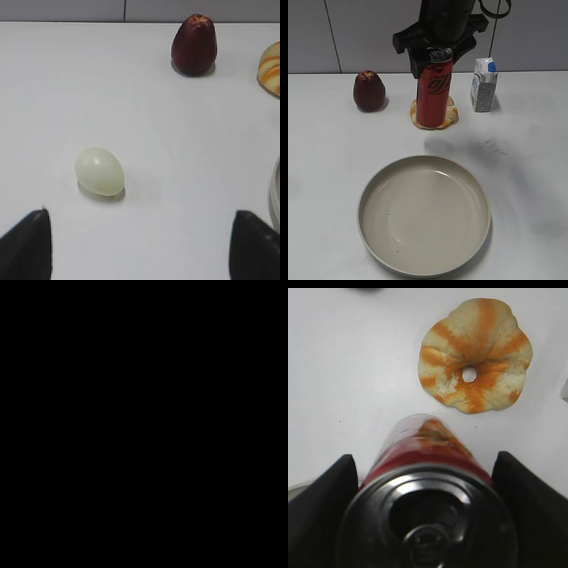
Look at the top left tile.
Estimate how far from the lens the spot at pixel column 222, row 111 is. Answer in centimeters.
About 50.4 centimeters.
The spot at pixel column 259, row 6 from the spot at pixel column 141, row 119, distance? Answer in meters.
Just about 0.363 meters.
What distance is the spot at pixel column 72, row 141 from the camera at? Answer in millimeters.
That's 445 millimeters.
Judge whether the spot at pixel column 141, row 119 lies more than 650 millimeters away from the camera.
Nope.
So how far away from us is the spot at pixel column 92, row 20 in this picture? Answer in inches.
Depth: 25.8 inches.
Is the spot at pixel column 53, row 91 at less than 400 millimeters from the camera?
Nope.
